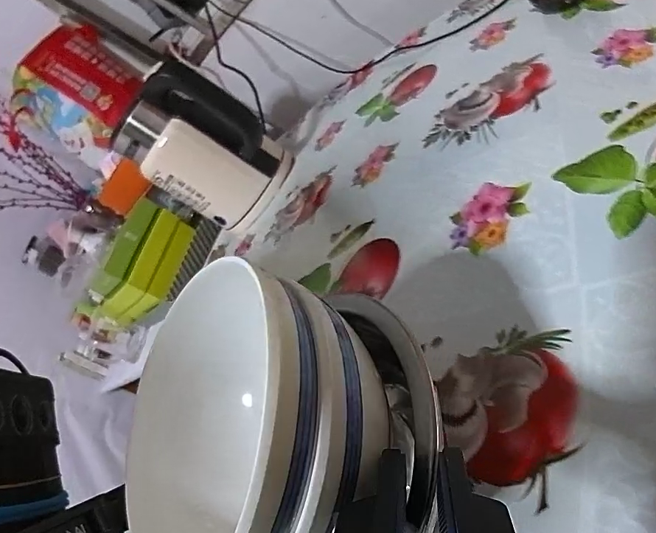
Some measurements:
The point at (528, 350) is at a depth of 0.193 m.
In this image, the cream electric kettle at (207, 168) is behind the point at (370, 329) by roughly 0.422 m.
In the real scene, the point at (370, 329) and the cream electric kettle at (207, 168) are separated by 0.481 m, point to point.
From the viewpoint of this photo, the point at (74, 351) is 1.141 m away.
